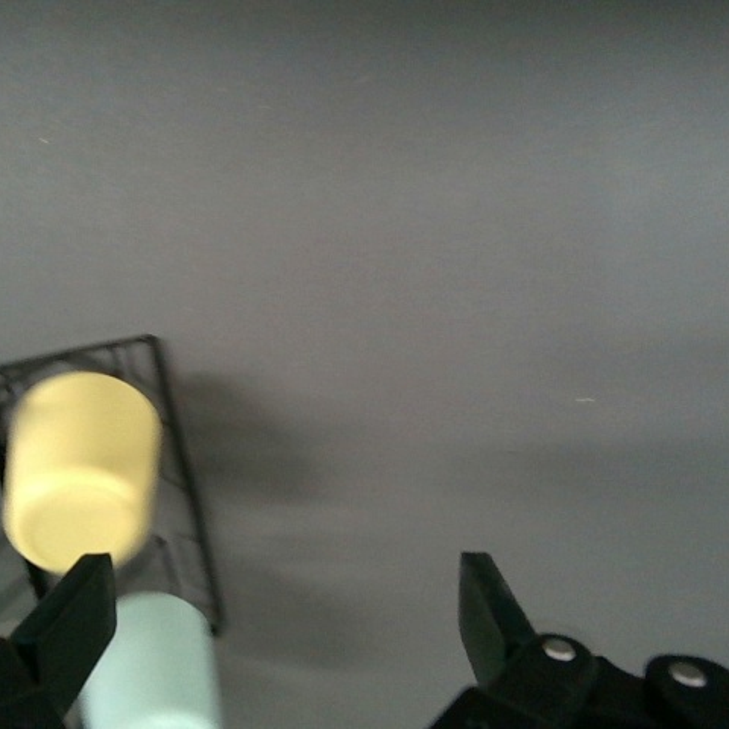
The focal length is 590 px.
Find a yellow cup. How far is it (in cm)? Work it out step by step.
Location: (85, 433)
Edge pixels: (6, 465), (156, 480)
Size in pixels = sqrt((156 - 6)^2 + (480 - 465)^2) = 151 px
Actual size ≈ 6.7 cm
Depth = focal length * actual size / size in pixels = 590 * 6.7 / 151 = 26.2 cm
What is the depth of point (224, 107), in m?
0.358
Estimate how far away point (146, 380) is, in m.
0.398
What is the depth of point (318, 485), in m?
0.412
